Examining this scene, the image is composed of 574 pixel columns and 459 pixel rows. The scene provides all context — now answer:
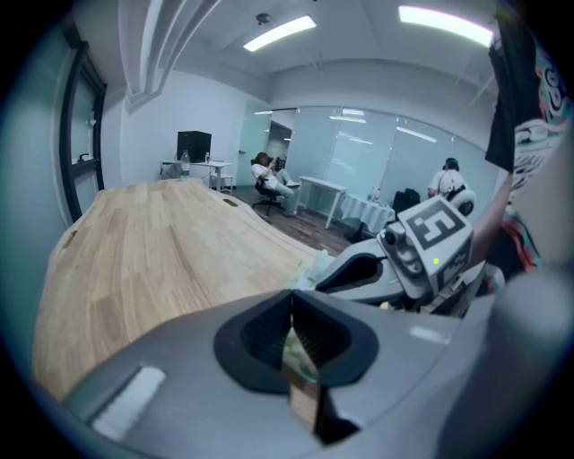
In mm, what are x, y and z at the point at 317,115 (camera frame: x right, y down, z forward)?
(668, -2522, 2553)

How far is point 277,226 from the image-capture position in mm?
2181

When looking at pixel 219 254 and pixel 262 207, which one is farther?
pixel 262 207

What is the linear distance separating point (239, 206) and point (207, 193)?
26.7cm

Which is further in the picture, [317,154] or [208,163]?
[317,154]

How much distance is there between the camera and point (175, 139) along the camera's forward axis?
1.858 m

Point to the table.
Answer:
(152,241)

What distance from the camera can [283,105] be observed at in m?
2.908

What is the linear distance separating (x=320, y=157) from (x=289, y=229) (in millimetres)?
1865

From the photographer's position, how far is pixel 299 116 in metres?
2.803

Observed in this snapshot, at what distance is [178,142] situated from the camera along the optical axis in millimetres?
1582

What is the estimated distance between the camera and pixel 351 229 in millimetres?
2586

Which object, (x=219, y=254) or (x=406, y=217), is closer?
(x=406, y=217)

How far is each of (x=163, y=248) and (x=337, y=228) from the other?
264.4 cm

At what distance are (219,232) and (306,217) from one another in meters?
2.429

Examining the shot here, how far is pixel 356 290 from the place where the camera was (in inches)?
5.79

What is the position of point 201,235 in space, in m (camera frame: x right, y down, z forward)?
(-0.254, 0.030, 0.354)

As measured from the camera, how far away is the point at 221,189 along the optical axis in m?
3.028
